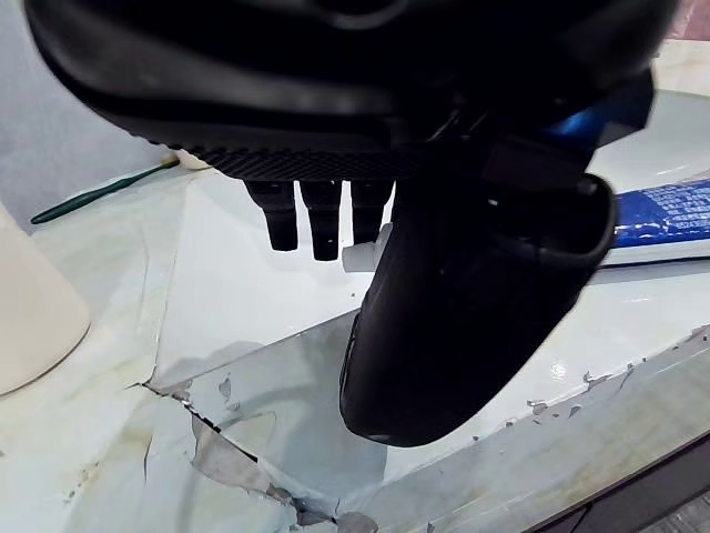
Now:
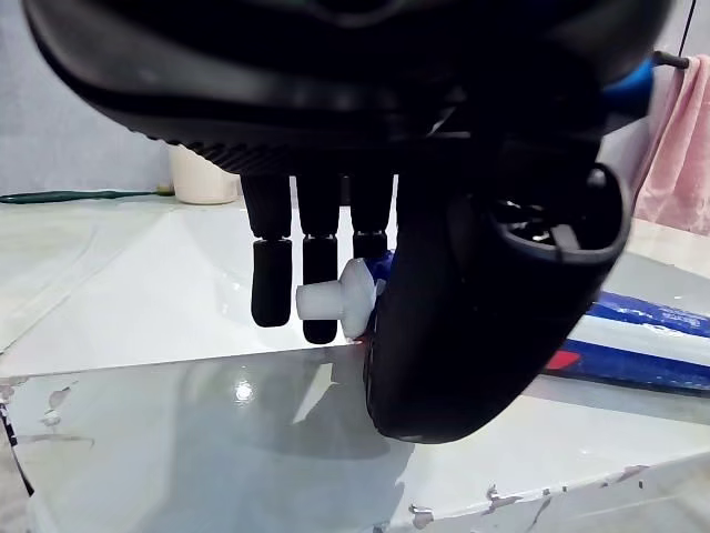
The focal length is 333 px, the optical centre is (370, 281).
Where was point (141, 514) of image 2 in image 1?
[339, 452]
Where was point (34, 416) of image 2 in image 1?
[219, 407]
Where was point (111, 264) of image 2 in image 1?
[179, 260]
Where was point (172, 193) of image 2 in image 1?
[177, 162]
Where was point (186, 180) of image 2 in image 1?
hidden
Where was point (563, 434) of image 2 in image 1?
[635, 315]
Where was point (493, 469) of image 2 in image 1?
[582, 359]
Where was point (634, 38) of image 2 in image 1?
on the gripper
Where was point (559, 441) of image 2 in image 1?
[633, 322]
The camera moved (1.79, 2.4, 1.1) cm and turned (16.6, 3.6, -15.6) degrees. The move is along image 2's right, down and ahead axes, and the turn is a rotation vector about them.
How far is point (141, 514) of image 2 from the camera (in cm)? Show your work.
Match in image 1: (339, 452)
Lens distortion: small
Corrected for the turn = (339, 452) rotated by (-16.6, -3.6, 15.6) degrees = (237, 579)
Parallax in x = 237 − 141 = 96 px
Pixels from centre = 237 − 370 = -133 px
Depth = (focal length × move right − pixels from centre × move ahead) ÷ parallax = (333 × 1.79 − (-133) × 1.1) ÷ 96 = (596.07 − (-146.3)) ÷ 96 = 742.37 ÷ 96 = 7.7 cm
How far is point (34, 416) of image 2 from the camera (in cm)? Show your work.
Match in image 1: (219, 407)
Lens distortion: small
Corrected for the turn = (219, 407) rotated by (-16.6, -3.6, 15.6) degrees = (118, 479)
Parallax in x = 118 − 34 = 84 px
Pixels from centre = 118 − 370 = -252 px
Depth = (focal length × move right − pixels from centre × move ahead) ÷ parallax = (333 × 1.79 − (-252) × 1.1) ÷ 84 = (596.07 − (-277.2)) ÷ 84 = 873.27 ÷ 84 = 10.4 cm
